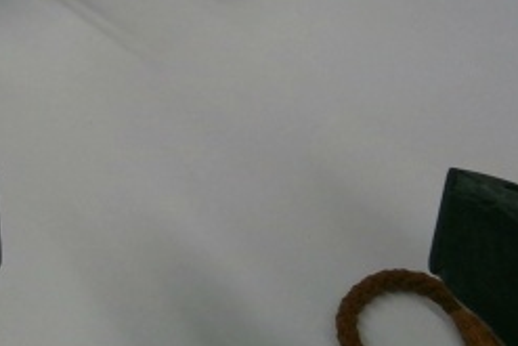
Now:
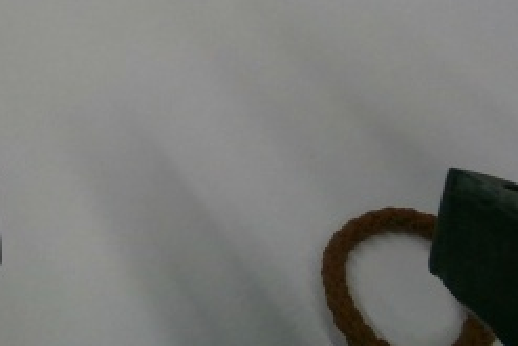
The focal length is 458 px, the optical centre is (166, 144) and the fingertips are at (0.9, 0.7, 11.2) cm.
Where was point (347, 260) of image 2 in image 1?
[358, 322]
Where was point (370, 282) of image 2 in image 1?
[382, 341]
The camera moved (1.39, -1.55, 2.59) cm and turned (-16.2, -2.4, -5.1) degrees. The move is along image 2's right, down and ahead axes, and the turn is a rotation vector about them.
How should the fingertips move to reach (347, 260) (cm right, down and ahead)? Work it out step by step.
Same point in image 1: (358, 322)
Lens distortion: small
Without the rotation = (358, 322) rotated by (16.2, 2.4, 5.1) degrees = (356, 202)
Parallax in y = 202 - 260 = -58 px
Pixels from centre = 202 - 144 = 58 px
Depth = (focal length · move down - pixels from centre · move ahead) / parallax = (458 · (-1.55) - 58 · 2.59) / (-58) = (-709.9 - 150.22) / (-58) = -860.12 / (-58) = 14.8 cm
Right of the camera = (x - centre x) · depth / focal length = (347 - 166) · 14.8 / 458 = 5.8 cm
Down from the camera = (y - centre y) · depth / focal length = (260 - 144) · 14.8 / 458 = 3.7 cm
Offset = (right, down, depth) - fingertips = (5.8, 3.7, 14.8) - (0.9, 0.7, 11.2) = (4.9, 3.0, 3.6) cm
Would closing now pinch that exact spot? no
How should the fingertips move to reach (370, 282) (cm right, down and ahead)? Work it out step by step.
Same point in image 1: (382, 341)
Lens distortion: small
Without the rotation = (382, 341) rotated by (16.2, 2.4, 5.1) degrees = (376, 221)
Parallax in y = 221 - 282 = -61 px
Pixels from centre = 221 - 144 = 77 px
Depth = (focal length · move down - pixels from centre · move ahead) / parallax = (458 · (-1.55) - 77 · 2.59) / (-61) = (-709.9 - 199.43) / (-61) = -909.33 / (-61) = 14.9 cm
Right of the camera = (x - centre x) · depth / focal length = (370 - 166) · 14.9 / 458 = 6.6 cm
Down from the camera = (y - centre y) · depth / focal length = (282 - 144) · 14.9 / 458 = 4.5 cm
Offset = (right, down, depth) - fingertips = (6.6, 4.5, 14.9) - (0.9, 0.7, 11.2) = (5.7, 3.8, 3.7) cm
Would closing now pinch that exact spot? no
